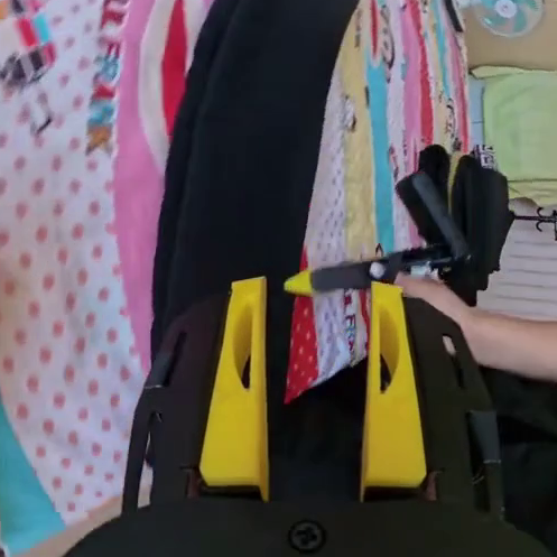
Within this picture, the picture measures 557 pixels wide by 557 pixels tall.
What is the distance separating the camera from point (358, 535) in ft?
0.140

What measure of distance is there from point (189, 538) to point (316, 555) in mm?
23

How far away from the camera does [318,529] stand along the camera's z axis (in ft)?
0.148

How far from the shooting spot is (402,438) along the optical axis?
2.52 inches

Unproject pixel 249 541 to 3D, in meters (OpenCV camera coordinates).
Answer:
(-0.007, 0.046, 0.044)

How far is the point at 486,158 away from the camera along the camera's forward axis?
0.643 m

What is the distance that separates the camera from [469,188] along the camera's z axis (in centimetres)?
63.4

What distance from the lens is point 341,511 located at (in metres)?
0.047

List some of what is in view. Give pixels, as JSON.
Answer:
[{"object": "cartoon-print bedspread", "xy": [59, 111]}, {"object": "black pants", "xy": [261, 111]}]

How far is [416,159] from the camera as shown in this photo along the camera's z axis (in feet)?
2.139

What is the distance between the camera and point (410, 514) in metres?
0.044

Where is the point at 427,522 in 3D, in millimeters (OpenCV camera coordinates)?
(26, 44, 42)
